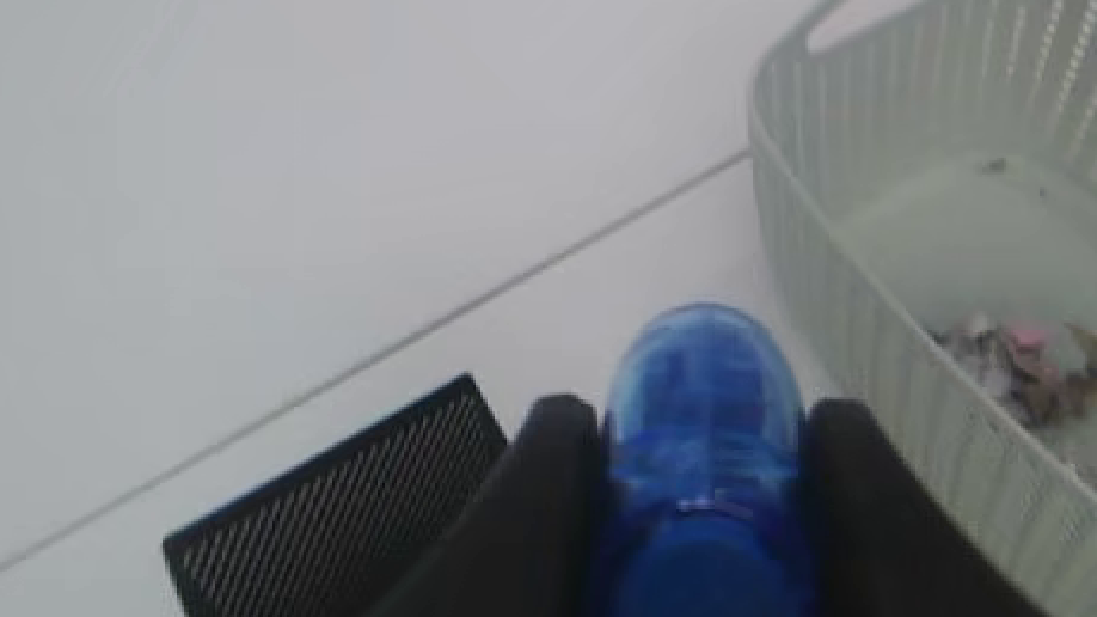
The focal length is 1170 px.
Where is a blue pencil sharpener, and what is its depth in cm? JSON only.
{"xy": [699, 577], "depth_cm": 9.3}
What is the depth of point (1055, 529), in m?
0.29
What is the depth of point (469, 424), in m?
0.28
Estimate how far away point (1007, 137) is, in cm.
44.3
